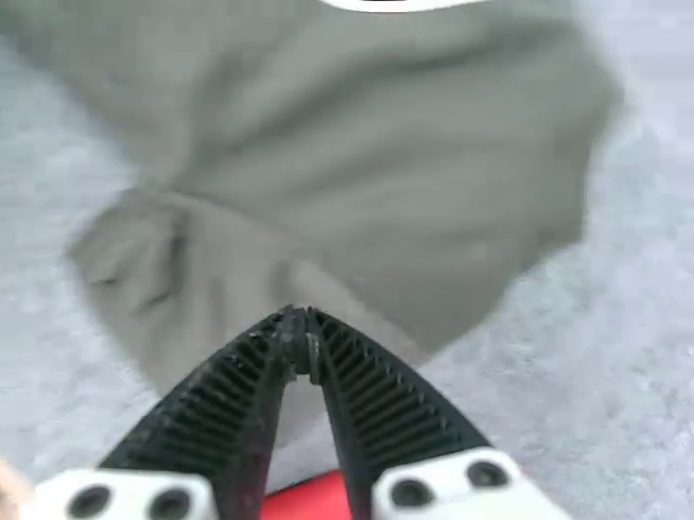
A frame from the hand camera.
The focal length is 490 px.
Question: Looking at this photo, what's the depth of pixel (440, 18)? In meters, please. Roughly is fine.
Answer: 0.18 m

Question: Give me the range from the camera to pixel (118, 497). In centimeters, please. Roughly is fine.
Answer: 7 cm

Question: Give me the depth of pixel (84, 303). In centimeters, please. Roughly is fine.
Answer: 19 cm

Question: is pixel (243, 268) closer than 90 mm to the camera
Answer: No

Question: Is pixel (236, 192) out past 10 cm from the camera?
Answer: Yes

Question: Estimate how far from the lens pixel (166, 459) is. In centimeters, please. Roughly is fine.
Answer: 8 cm

